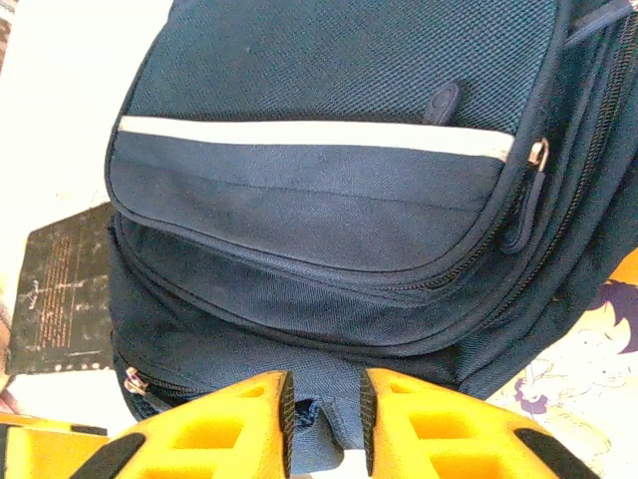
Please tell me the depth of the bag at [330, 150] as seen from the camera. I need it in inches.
6.3 in.
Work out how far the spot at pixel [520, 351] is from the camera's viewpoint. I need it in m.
About 0.144 m.
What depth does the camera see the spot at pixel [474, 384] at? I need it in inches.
The camera is 5.7 in from the spot at pixel [474, 384].
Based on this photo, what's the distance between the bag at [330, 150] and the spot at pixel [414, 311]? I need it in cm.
approx 7.3 cm
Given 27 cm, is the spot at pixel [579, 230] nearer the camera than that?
Yes
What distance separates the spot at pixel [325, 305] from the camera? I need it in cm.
The camera is 16.4 cm from the spot at pixel [325, 305].
